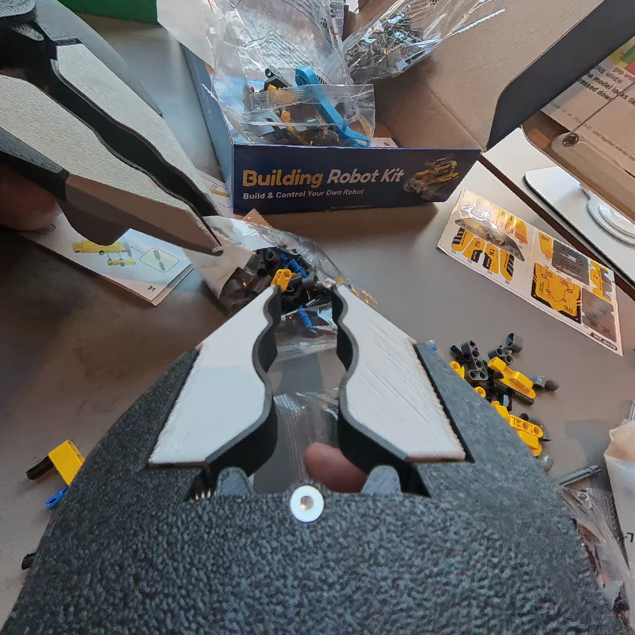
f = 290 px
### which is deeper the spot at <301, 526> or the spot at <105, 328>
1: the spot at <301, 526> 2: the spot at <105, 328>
2

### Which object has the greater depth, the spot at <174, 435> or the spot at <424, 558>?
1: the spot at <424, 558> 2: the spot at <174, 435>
2

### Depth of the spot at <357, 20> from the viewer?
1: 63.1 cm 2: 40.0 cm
2

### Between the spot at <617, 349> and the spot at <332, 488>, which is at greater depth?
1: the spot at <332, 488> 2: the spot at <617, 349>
2

